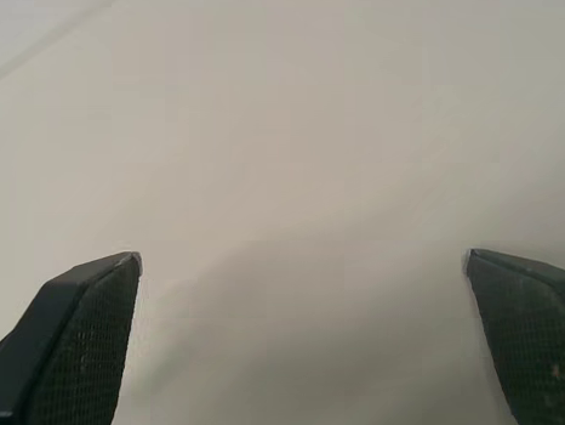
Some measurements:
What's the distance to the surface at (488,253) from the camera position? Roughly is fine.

about 9 cm

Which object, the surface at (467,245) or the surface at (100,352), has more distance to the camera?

the surface at (467,245)

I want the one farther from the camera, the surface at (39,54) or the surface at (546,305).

the surface at (39,54)

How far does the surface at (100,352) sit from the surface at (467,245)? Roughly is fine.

about 8 cm

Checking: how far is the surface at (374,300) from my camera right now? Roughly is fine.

about 10 cm

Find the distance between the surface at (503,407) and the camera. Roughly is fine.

about 9 cm

